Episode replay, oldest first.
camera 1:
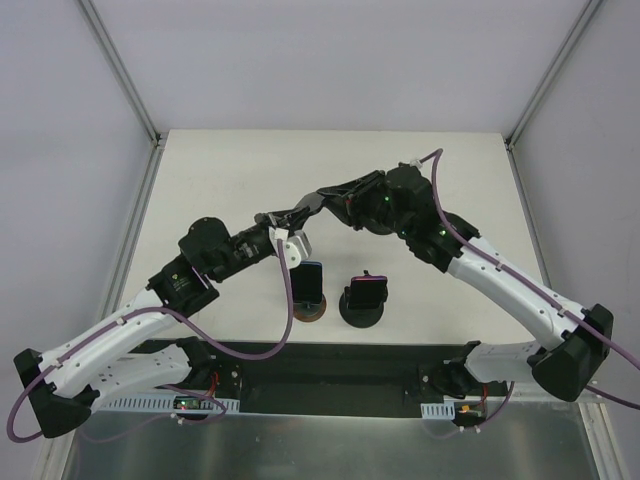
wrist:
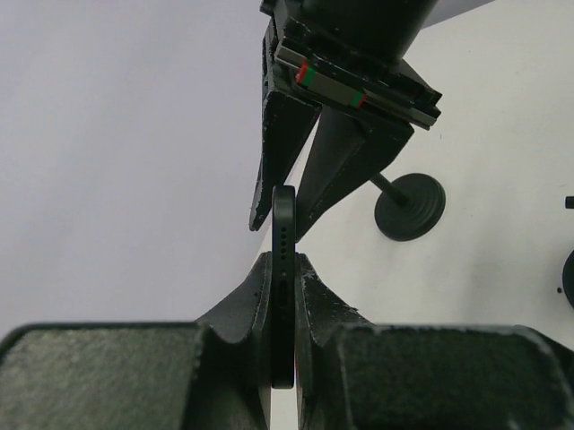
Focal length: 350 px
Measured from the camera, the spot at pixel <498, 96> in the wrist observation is 51.6 centimeters away.
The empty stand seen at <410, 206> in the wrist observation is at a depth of 52.0 centimeters.
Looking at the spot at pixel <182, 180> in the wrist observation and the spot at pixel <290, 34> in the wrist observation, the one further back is the spot at pixel <182, 180> in the wrist observation.
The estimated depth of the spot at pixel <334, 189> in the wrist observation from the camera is 17.7 centimeters.
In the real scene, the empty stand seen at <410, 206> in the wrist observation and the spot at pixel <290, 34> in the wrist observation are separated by 42.8 centimeters, point to point.
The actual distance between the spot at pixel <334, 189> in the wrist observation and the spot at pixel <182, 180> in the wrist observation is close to 54.9 centimeters.
